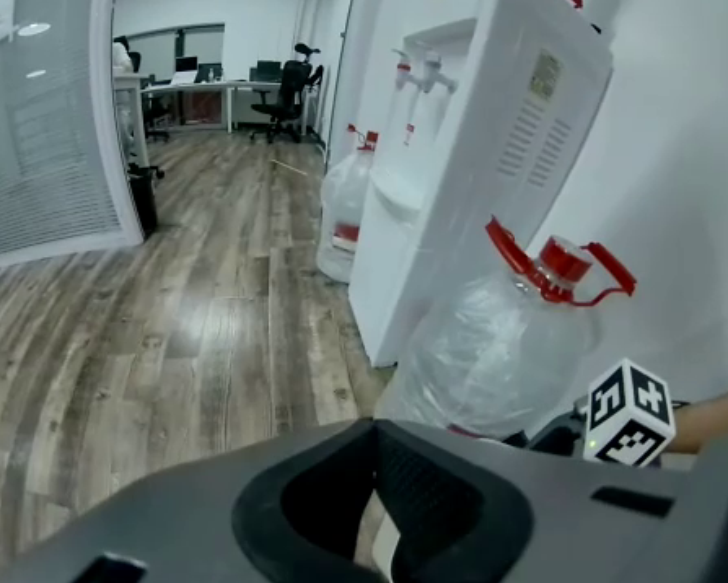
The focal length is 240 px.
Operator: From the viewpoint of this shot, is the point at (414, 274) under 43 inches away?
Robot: Yes
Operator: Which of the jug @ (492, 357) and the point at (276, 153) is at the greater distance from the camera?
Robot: The point at (276, 153)
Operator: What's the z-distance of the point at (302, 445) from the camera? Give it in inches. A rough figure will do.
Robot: 3 inches
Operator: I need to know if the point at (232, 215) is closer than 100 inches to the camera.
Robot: Yes
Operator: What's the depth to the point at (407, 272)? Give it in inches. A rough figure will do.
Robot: 17 inches
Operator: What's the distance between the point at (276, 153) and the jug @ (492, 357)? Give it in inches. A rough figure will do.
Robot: 109 inches
